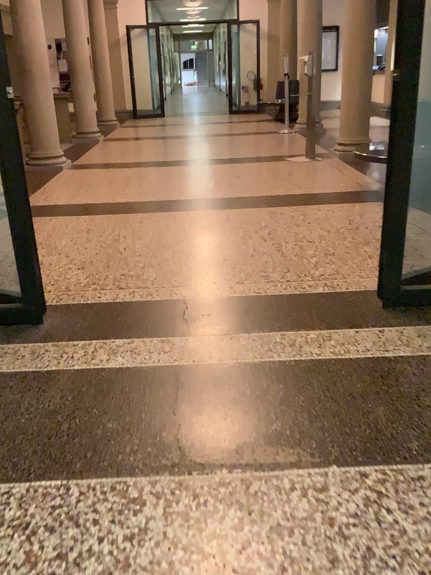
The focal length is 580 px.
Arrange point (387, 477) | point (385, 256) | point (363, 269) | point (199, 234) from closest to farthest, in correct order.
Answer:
point (387, 477), point (385, 256), point (363, 269), point (199, 234)

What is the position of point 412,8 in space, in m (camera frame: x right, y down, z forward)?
(0.90, -1.28, 2.67)

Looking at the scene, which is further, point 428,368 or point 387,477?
point 428,368

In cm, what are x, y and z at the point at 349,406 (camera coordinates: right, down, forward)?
(51, 45, 223)

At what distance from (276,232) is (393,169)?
1671 millimetres

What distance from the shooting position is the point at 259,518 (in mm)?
1700

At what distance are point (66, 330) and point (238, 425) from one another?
122cm

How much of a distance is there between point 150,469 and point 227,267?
203cm

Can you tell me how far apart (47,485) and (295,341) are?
1.36 metres

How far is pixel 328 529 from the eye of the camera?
5.43 feet

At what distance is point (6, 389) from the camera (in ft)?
7.95

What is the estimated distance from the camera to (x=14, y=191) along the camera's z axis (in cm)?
279

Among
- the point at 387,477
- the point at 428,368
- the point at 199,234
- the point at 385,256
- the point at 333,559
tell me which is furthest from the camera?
the point at 199,234

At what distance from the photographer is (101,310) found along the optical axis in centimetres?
318

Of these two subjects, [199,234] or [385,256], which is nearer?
[385,256]

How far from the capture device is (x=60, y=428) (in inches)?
84.2

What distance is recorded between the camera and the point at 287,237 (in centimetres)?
438

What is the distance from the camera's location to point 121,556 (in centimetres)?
158

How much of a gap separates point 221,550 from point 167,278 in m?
2.21

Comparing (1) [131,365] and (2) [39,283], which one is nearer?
(1) [131,365]

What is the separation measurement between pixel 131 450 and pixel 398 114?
6.44ft

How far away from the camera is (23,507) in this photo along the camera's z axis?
69.4 inches

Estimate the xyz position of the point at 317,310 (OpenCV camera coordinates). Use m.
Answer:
(0.54, 0.12, 3.10)
